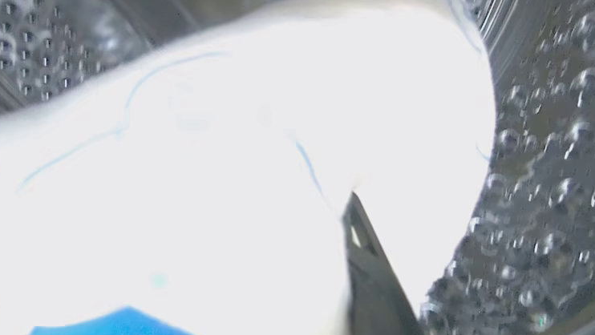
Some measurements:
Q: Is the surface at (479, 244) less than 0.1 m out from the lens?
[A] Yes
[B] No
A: B
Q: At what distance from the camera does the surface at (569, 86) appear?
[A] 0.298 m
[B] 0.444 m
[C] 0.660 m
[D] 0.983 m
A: A
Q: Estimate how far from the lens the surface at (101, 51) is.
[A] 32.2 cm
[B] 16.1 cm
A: A
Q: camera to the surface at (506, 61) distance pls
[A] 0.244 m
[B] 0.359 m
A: B
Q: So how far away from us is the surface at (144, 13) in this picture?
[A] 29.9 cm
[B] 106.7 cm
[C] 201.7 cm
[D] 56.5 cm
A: A
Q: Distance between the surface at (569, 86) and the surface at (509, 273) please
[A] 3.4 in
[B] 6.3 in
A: B
